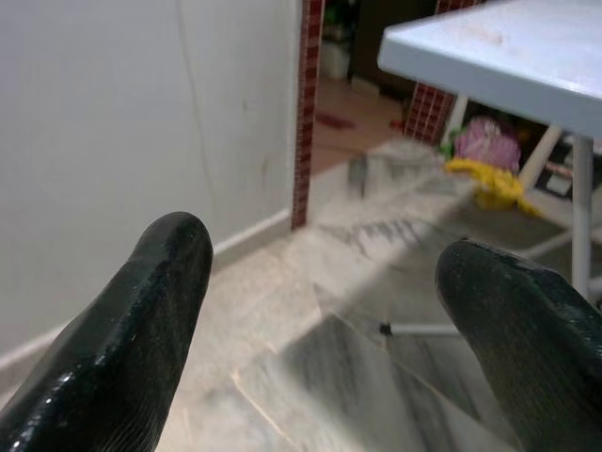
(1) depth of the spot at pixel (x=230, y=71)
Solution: About 0.859 m.
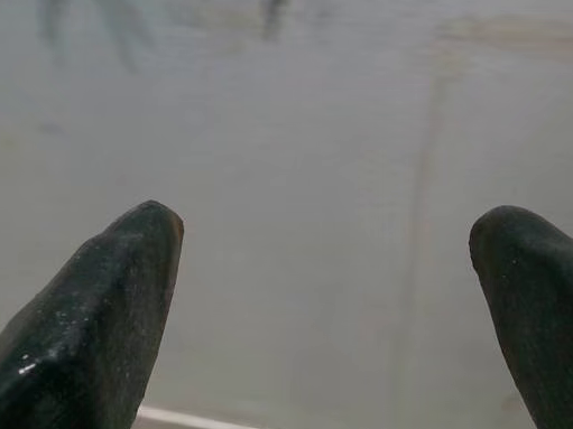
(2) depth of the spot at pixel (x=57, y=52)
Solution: About 0.521 m.
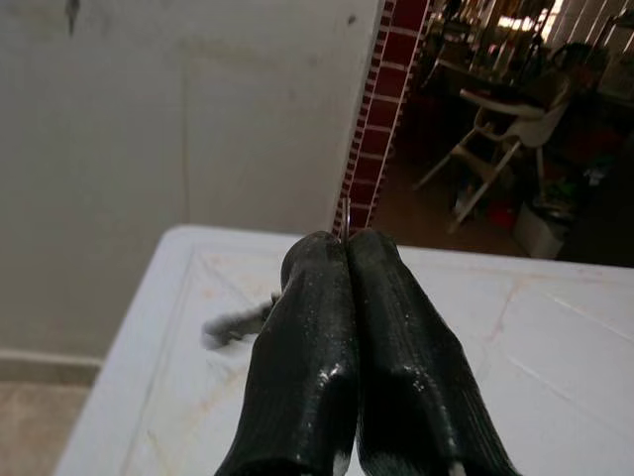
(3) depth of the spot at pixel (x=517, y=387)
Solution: About 0.261 m.
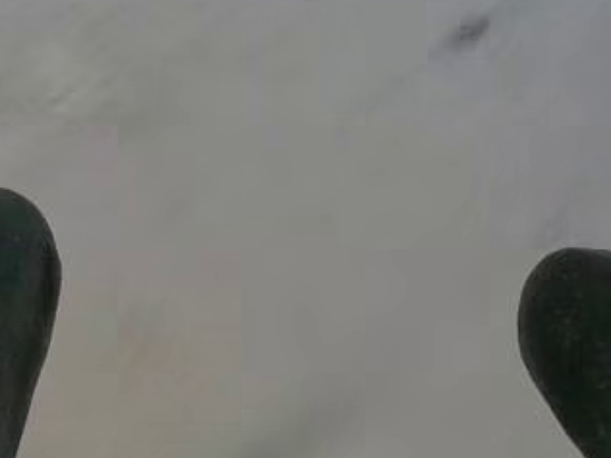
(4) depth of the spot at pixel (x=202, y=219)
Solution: About 0.256 m.
